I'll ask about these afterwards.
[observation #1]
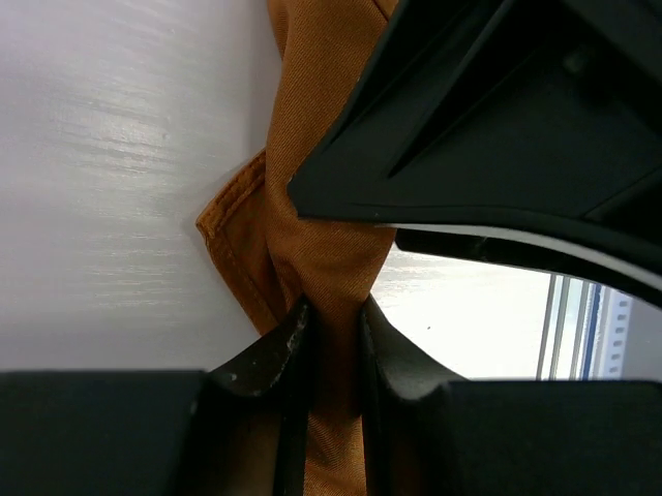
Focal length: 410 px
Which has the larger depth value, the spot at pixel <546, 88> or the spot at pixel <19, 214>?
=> the spot at pixel <19, 214>
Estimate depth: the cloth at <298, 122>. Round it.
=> around 0.12 meters
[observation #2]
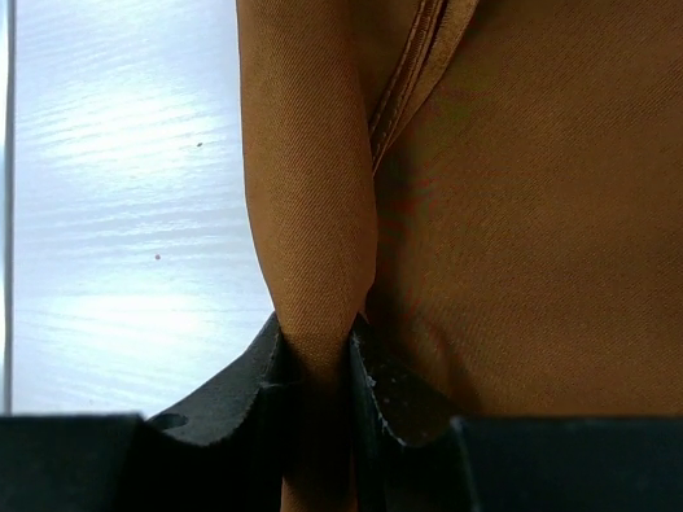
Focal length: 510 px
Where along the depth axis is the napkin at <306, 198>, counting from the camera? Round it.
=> around 0.12 meters
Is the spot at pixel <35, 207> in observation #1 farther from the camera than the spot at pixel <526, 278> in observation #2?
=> no
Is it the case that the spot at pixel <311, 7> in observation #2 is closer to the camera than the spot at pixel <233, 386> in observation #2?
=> no
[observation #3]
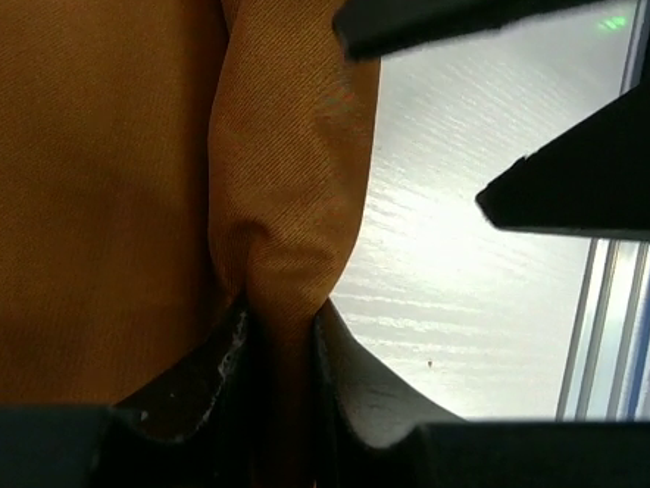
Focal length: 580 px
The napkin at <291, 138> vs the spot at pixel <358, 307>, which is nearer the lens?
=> the napkin at <291, 138>
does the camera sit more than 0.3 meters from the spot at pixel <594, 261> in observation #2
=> no
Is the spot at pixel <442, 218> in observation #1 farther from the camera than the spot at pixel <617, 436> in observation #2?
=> yes
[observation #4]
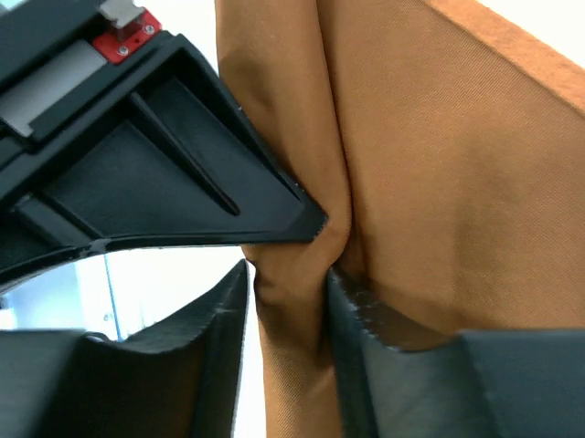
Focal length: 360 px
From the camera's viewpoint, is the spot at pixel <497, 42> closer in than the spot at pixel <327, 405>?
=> yes
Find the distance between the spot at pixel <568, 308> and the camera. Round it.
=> around 0.10 meters
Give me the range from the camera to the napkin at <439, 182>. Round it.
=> around 0.12 meters
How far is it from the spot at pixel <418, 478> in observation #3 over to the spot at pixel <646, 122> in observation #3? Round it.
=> around 0.12 meters
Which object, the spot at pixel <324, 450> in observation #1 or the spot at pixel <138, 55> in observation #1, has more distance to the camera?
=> the spot at pixel <324, 450> in observation #1
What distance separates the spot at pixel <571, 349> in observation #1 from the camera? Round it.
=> around 0.29 meters
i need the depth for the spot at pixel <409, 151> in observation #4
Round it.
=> around 0.12 meters
